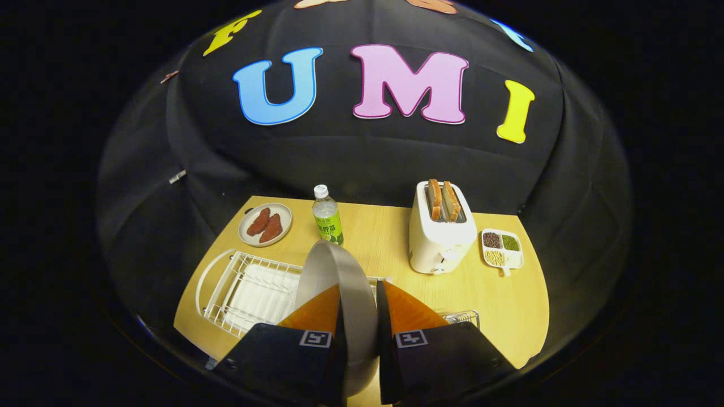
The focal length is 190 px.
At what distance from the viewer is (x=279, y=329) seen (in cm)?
6.3

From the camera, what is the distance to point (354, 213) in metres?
0.61

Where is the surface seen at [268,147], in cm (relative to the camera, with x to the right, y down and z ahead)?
(-35.8, -26.5, 57.5)

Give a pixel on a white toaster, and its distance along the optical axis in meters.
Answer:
(440, 229), 0.337 meters

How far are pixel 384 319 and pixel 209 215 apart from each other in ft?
3.49

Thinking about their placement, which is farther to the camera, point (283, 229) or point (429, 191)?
point (283, 229)

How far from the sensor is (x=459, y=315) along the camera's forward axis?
265mm

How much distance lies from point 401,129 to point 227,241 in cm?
72.4

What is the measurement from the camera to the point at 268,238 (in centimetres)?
50.7

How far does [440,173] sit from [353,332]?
2.139 feet

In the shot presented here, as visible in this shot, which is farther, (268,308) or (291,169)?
(291,169)

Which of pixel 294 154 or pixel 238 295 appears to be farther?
pixel 294 154

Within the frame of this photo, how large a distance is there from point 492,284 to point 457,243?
0.701ft

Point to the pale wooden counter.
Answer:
(509,305)

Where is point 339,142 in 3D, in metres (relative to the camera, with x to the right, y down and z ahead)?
(-0.086, -0.256, 0.559)

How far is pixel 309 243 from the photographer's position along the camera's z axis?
511 mm

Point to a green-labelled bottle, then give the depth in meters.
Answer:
(326, 217), 0.402 meters

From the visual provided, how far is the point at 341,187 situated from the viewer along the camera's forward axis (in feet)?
2.27

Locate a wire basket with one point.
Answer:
(464, 317)

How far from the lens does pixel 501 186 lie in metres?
0.64

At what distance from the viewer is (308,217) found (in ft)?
1.97

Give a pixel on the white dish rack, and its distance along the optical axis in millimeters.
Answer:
(238, 288), 367 millimeters
